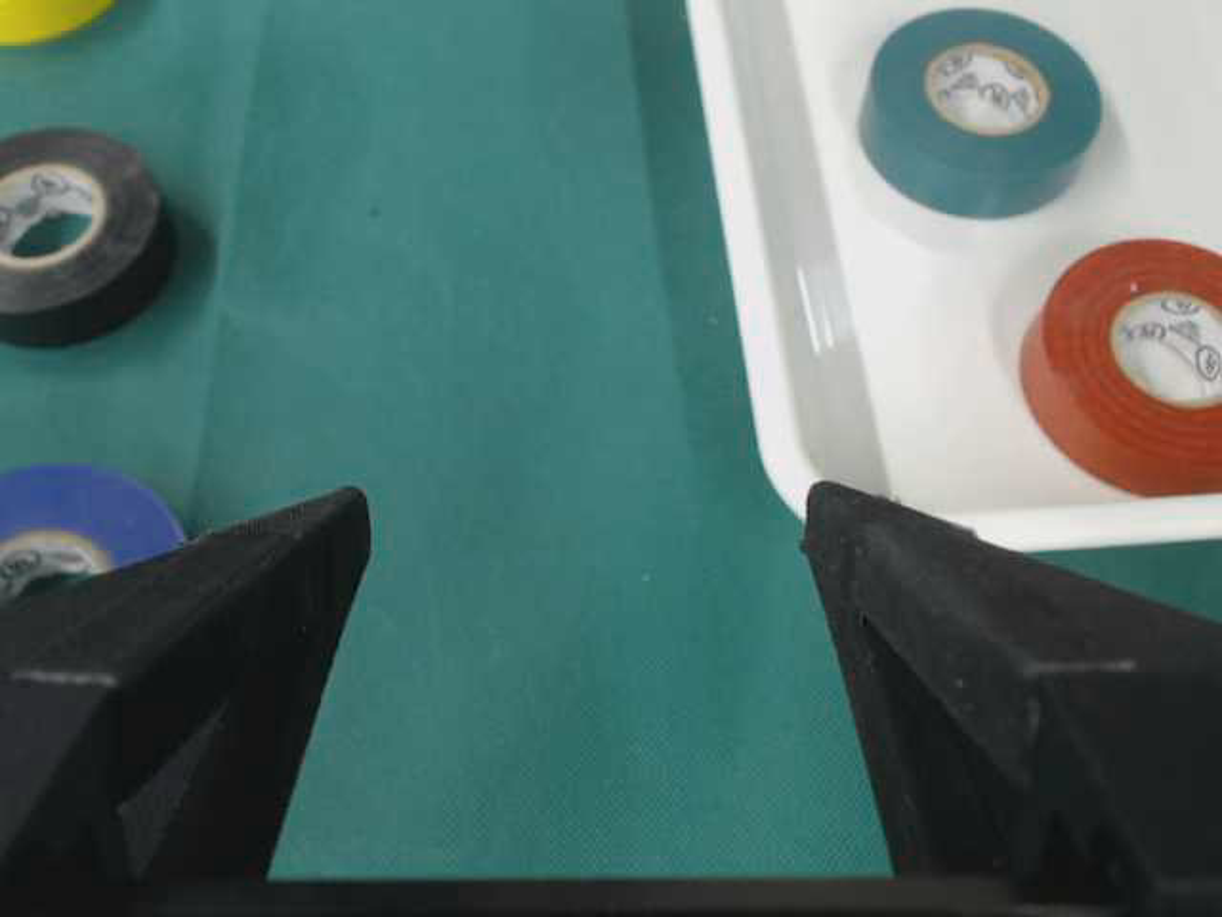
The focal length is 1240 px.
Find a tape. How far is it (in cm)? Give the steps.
Position in the image: (982, 109)
Endpoints: (869, 86), (1091, 142)
Size in pixels = √((1091 - 869)² + (142 - 86)²) = 229 px
Actual size ≈ 6.7 cm
Depth = focal length × actual size / size in pixels = 1240 × 6.7 / 229 = 36.3 cm
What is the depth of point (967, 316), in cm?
35.9
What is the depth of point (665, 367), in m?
0.35
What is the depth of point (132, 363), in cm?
34.6
